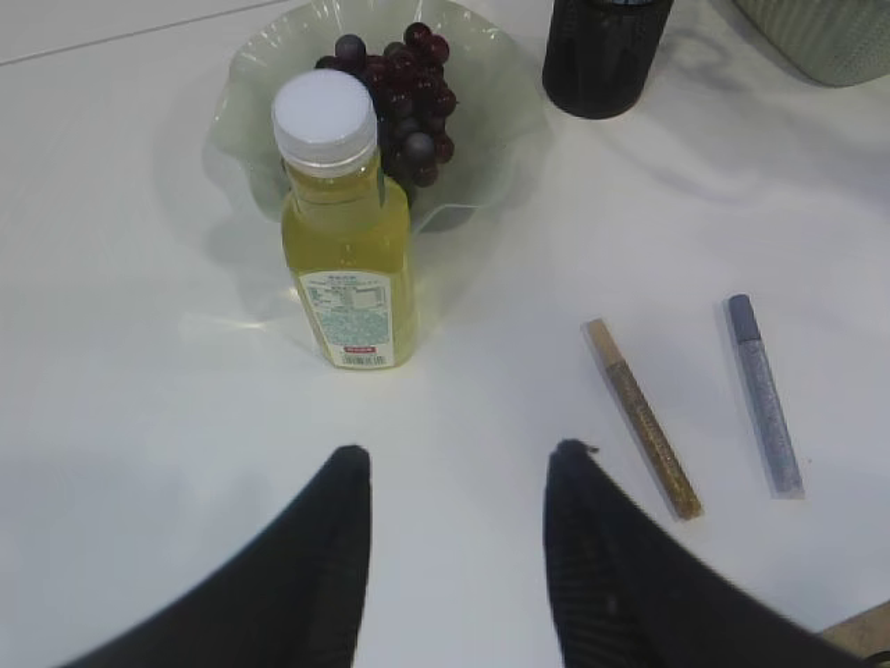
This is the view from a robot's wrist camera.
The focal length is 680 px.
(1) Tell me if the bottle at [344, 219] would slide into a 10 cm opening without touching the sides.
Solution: yep
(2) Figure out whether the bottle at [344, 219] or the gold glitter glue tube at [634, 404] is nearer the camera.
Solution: the bottle
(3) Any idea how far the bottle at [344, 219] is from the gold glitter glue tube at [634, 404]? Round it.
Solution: 9 in
